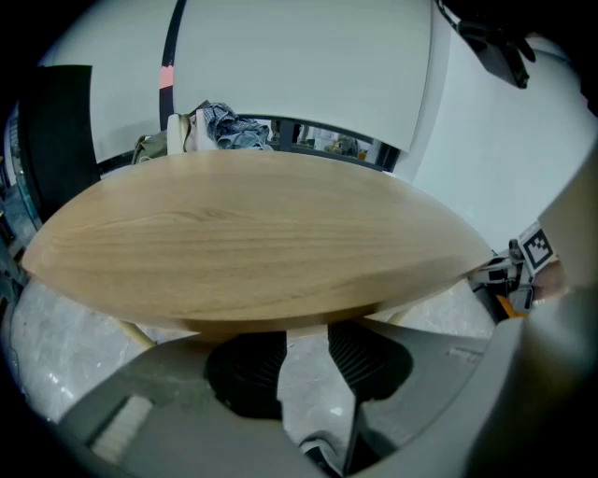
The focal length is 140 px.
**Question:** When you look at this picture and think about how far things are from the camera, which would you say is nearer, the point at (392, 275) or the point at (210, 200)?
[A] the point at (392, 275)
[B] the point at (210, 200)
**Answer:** A

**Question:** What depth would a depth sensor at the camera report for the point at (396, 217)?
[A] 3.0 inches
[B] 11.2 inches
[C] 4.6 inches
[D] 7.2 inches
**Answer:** C

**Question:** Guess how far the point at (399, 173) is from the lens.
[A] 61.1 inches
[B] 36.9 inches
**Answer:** B

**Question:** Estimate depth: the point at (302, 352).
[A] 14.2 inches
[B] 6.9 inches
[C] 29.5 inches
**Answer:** A

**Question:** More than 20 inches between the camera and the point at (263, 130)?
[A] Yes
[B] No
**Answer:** A

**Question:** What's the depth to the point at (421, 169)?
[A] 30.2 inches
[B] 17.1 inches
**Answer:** A

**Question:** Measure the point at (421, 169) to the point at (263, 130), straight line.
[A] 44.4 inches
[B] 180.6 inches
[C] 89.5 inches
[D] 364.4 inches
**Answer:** A

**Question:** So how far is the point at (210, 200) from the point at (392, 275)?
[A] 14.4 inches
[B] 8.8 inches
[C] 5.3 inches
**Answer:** C

